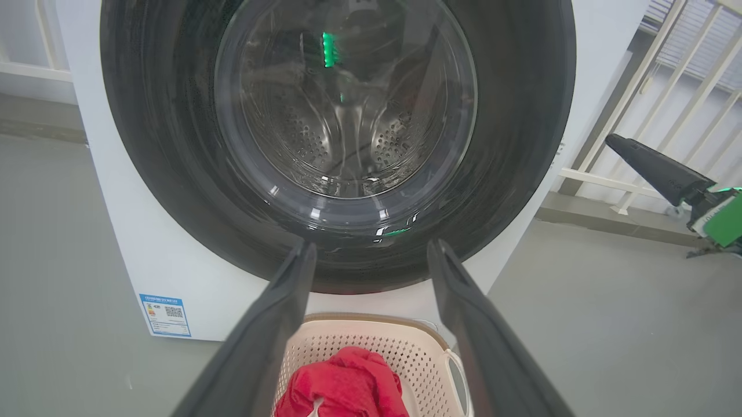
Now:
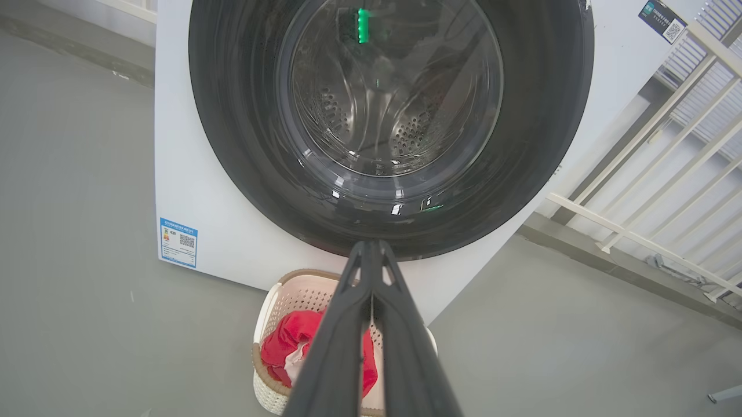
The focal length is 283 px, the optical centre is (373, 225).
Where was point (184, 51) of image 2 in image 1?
[109, 113]
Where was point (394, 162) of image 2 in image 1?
[372, 179]
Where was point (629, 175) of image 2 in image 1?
[628, 130]
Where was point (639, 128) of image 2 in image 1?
[627, 81]
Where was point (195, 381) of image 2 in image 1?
out of view
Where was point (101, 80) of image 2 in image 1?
[72, 155]
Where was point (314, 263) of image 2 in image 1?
[311, 308]
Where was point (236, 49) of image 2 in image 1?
[162, 98]
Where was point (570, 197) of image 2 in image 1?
[573, 166]
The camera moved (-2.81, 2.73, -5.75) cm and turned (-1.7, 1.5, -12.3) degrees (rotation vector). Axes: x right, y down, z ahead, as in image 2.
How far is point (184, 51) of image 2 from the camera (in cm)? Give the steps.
Match in image 1: (109, 113)
Lens distortion: too large to triangulate
Depth: about 35.0 cm
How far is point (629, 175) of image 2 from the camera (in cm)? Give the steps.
Match in image 1: (628, 130)
Lens distortion: too large to triangulate
Depth: about 148.7 cm
